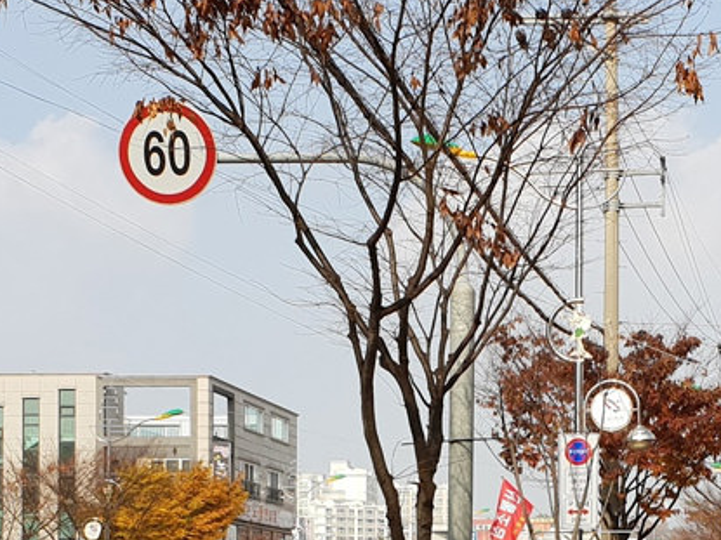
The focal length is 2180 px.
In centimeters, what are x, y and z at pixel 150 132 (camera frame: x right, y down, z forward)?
(-153, -100, 1581)

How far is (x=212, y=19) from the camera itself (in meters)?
16.3

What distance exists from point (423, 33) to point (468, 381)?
854 centimetres

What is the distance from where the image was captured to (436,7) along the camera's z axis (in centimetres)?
1696

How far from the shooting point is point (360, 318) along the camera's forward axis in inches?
701

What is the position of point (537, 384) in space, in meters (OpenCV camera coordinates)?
(3.93, 2.54, 48.70)

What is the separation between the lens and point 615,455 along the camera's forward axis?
4578cm

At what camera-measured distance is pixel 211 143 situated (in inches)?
631

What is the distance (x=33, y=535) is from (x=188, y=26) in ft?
199

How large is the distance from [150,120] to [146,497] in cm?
6123

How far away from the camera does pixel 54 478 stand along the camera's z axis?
3022 inches

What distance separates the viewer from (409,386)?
1839cm

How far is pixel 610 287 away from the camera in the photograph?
39659 mm

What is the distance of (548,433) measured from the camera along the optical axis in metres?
48.5

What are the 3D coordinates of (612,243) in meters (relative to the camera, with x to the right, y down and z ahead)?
(4.52, -0.47, 39.32)

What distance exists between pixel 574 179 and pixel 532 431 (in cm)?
2921
